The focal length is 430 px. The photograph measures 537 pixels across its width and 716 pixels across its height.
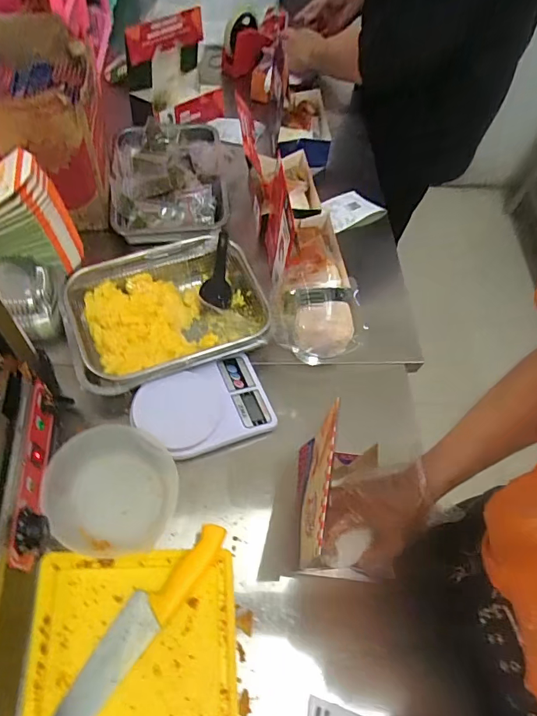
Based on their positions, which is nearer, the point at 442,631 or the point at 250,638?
the point at 250,638

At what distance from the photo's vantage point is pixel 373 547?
0.477 metres

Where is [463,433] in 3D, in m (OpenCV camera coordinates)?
(0.207, 0.090, 0.485)

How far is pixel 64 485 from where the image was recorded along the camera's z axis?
1.676 feet

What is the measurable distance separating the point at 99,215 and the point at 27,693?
29.20 inches

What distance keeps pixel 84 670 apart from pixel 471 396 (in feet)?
6.480

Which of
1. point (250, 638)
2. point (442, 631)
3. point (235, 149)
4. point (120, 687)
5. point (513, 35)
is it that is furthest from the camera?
point (513, 35)

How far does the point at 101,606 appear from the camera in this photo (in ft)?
1.478

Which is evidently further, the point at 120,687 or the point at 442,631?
the point at 442,631

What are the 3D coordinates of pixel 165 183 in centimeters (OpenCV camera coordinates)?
(-20.7, -32.0, 88.2)

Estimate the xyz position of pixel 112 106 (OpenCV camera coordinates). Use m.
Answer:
(-0.368, -0.550, 1.063)

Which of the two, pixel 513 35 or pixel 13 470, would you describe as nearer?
pixel 13 470

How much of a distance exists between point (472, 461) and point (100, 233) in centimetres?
71.4

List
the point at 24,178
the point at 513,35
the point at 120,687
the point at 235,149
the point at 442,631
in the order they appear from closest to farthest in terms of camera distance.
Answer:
the point at 120,687, the point at 442,631, the point at 24,178, the point at 235,149, the point at 513,35

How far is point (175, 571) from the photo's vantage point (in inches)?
19.15

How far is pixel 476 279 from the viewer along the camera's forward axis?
86.87 inches

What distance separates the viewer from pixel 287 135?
0.970 m

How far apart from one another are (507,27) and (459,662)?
47.25 inches

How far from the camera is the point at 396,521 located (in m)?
0.469

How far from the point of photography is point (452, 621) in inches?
20.42

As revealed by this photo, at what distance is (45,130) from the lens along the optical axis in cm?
65.8

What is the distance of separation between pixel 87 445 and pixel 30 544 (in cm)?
14.5

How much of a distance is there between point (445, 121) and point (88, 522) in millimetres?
1223
